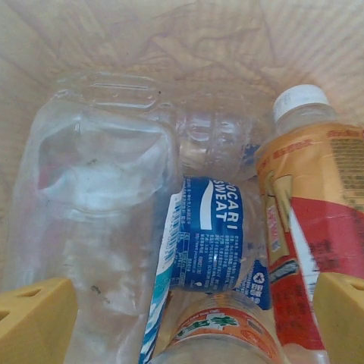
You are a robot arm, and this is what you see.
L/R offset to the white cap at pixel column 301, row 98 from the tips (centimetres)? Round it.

right by 6 centimeters

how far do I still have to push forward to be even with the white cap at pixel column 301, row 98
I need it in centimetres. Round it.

9 centimeters

